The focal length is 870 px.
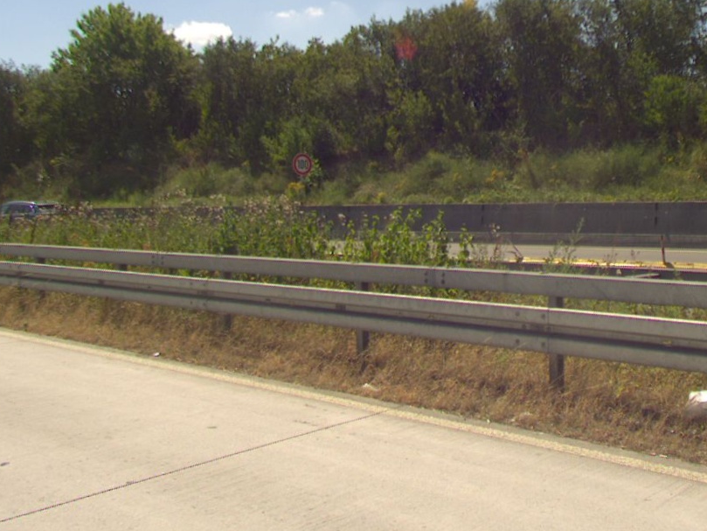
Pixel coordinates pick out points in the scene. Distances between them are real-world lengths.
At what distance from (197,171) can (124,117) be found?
8.00 metres

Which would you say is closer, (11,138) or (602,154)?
(602,154)

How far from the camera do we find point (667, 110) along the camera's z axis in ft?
76.1

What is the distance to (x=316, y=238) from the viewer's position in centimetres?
992

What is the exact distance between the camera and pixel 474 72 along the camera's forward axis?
29.0 metres

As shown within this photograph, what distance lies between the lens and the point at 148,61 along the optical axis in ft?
134

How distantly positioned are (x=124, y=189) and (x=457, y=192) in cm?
1838

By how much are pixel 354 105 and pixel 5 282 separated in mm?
21062

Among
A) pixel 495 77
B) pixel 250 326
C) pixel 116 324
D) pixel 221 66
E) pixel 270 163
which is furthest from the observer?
pixel 221 66

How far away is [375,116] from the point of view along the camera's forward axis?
1220 inches

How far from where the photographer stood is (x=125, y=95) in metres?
43.3

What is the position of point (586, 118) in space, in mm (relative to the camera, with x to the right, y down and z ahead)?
(7023, -4273, 25466)

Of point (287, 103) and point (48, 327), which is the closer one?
point (48, 327)

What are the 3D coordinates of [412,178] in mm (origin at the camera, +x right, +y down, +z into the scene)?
(1918, -2755, 28036)

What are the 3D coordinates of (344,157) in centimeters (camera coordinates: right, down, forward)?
(-27, -385, 3182)

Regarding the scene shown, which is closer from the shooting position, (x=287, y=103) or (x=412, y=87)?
(x=412, y=87)

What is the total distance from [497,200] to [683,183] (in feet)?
16.9

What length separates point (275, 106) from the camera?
117 feet

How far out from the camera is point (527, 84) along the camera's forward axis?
27.2 meters

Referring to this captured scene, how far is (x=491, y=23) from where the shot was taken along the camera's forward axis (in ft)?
96.7

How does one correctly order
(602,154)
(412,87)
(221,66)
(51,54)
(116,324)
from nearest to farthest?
(116,324) < (602,154) < (412,87) < (221,66) < (51,54)

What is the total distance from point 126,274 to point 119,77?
102ft

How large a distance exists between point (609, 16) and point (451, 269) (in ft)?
72.4
